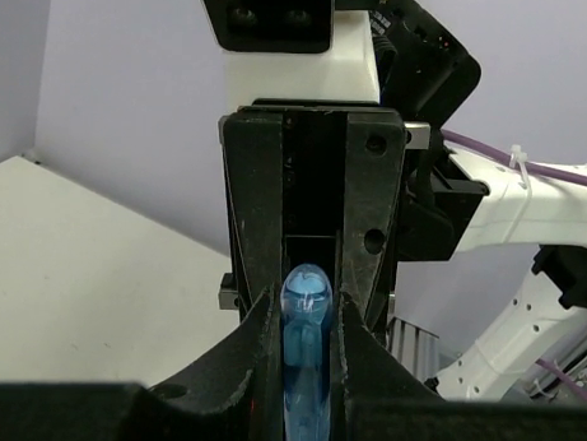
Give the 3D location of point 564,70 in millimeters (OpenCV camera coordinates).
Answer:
(366, -203, 651)

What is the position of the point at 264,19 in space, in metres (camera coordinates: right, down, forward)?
(-0.010, -0.067, 0.170)

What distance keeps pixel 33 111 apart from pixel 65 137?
0.062 meters

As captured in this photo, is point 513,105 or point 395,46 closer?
point 395,46

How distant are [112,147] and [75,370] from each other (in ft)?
1.409

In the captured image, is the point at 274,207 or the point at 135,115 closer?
the point at 274,207

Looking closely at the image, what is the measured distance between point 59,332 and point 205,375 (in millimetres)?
616

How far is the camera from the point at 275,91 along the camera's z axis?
0.631 ft

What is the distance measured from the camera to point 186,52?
782 millimetres

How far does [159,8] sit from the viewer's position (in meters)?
0.761

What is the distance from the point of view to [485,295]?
33.12 inches

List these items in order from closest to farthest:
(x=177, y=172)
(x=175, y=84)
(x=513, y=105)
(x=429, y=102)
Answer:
(x=429, y=102) → (x=513, y=105) → (x=175, y=84) → (x=177, y=172)

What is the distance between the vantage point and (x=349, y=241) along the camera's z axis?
172 millimetres

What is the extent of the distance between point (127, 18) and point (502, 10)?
0.541m

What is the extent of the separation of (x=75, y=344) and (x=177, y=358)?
4.84 inches

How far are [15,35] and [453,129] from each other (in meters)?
0.655

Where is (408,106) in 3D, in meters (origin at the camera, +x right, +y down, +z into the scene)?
(0.059, -0.058, 0.254)

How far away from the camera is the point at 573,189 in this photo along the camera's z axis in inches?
13.90

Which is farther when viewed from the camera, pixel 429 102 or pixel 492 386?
pixel 492 386

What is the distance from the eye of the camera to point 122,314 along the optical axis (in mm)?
683

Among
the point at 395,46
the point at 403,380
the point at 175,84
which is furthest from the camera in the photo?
the point at 175,84

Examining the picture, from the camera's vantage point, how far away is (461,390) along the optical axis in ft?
1.794

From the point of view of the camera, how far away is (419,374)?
0.806 meters
